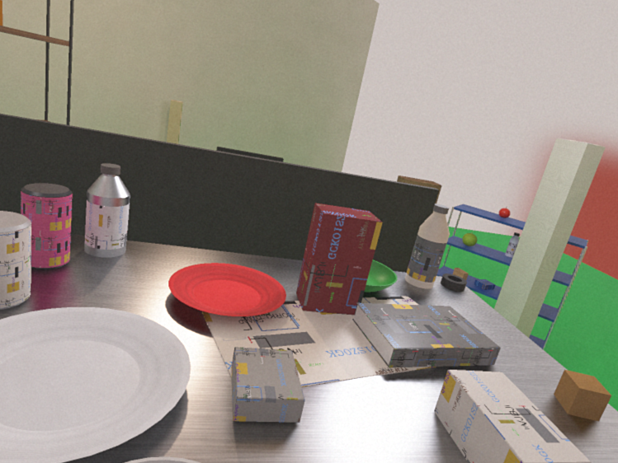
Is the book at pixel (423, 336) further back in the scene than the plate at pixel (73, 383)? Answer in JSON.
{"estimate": true}

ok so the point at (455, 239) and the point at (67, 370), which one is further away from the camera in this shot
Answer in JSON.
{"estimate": "point at (455, 239)"}

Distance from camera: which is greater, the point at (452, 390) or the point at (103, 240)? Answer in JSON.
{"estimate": "point at (103, 240)"}

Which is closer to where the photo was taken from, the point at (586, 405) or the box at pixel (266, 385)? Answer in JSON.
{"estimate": "box at pixel (266, 385)"}

